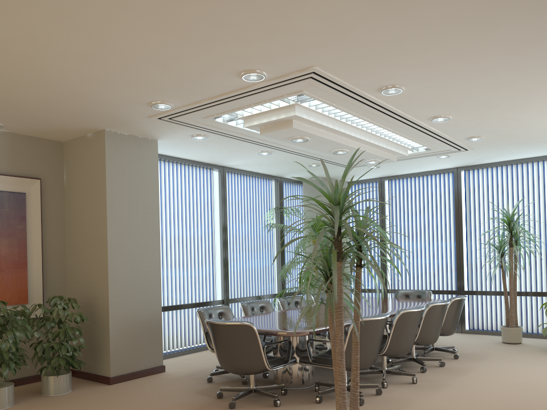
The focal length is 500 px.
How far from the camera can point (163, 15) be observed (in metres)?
3.41

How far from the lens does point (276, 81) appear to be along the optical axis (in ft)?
15.2

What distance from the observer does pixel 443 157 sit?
8211 millimetres

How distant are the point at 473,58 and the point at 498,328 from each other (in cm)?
608

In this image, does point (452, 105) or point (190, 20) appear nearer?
point (190, 20)

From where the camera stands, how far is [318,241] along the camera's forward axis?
263 cm

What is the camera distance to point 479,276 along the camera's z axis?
901 centimetres

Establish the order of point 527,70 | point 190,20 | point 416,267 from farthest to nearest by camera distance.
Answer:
point 416,267 → point 527,70 → point 190,20

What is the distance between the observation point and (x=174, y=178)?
786cm

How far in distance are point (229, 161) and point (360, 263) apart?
5482 mm

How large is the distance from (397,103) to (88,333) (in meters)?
4.52

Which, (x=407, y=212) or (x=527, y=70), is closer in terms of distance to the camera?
(x=527, y=70)

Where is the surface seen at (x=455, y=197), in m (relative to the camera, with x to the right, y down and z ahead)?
(3.35, -0.13, 9.31)

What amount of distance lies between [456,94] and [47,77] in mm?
3836

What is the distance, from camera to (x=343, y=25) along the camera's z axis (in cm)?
362

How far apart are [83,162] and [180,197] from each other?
1939 millimetres

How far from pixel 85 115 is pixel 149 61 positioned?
176cm

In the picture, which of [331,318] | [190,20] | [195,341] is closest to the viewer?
[331,318]

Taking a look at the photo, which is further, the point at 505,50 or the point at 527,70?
the point at 527,70

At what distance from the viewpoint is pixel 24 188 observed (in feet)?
20.2

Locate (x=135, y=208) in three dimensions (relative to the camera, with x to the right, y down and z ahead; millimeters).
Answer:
(-1730, 43, 6314)

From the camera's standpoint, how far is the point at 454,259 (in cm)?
936

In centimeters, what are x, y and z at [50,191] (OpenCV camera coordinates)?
(-284, -17, 644)
